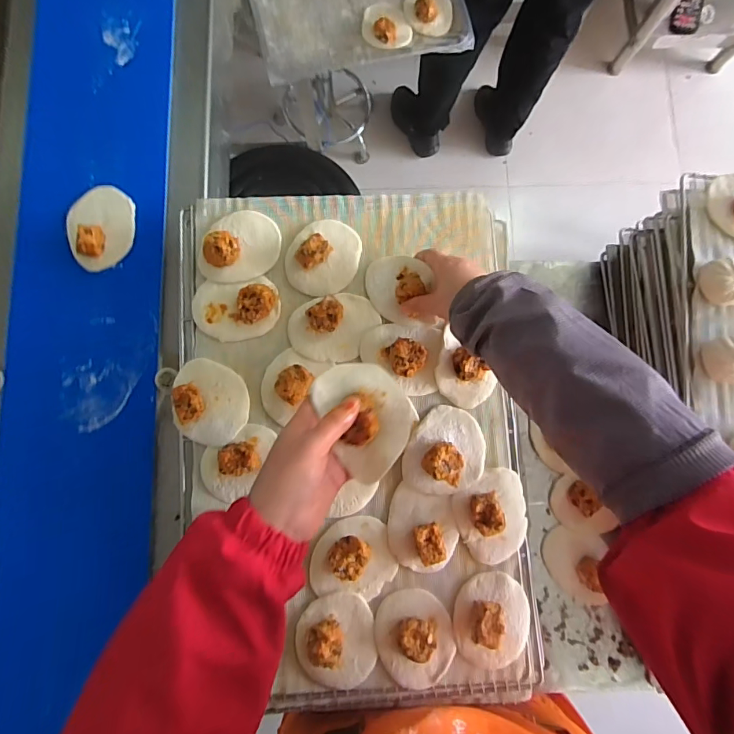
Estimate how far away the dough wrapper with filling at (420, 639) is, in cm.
50.2
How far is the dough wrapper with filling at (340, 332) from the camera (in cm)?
54.4
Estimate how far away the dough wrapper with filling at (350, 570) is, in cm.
51.1
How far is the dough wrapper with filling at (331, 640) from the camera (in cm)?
49.7
